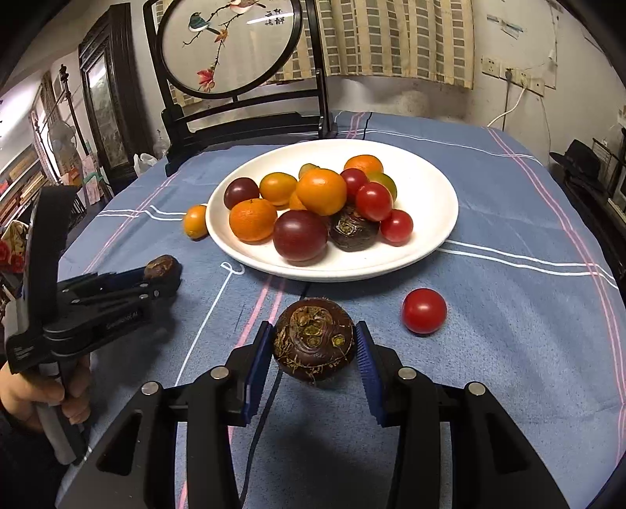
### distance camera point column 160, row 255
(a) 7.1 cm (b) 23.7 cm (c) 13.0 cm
b

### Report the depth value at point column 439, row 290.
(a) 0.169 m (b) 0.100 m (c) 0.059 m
a

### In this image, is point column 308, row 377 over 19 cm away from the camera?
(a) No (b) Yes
a

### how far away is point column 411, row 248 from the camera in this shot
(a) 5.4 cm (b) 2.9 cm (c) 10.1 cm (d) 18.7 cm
d

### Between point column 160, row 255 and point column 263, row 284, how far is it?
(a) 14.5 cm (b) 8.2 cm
a

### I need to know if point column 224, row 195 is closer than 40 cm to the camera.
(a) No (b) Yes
b

